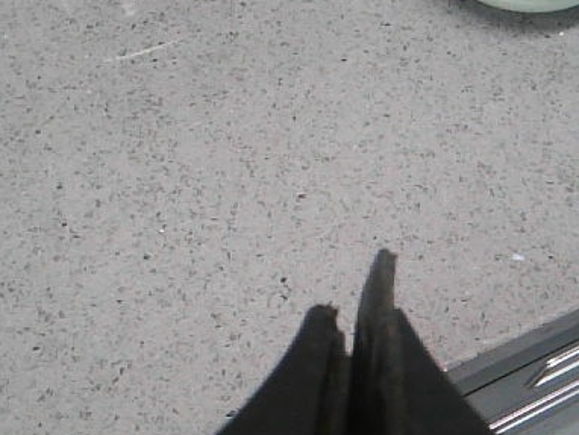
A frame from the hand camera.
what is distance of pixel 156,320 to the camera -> 31.9 cm
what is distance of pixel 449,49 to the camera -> 37.9 cm
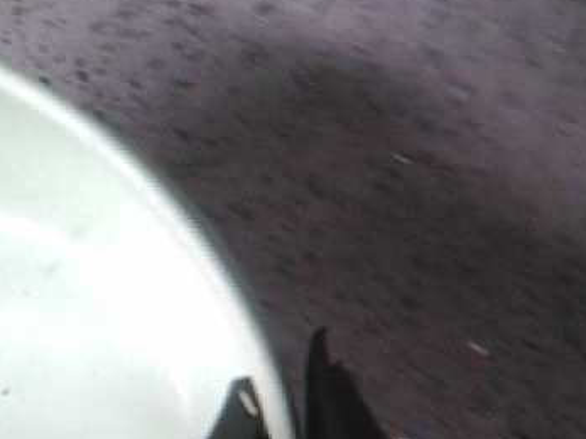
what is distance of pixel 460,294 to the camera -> 19.7 cm
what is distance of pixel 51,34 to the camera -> 22.1 cm
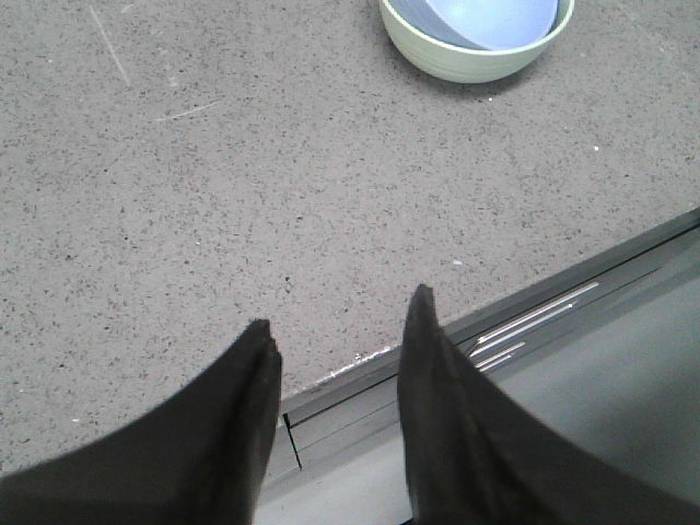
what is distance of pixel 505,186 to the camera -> 35.6 cm
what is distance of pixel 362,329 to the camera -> 30.7 cm
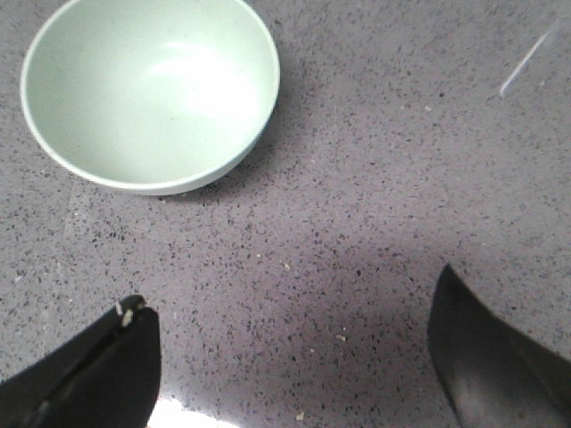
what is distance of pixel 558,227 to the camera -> 27.3 cm
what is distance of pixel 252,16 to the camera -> 25.2 cm
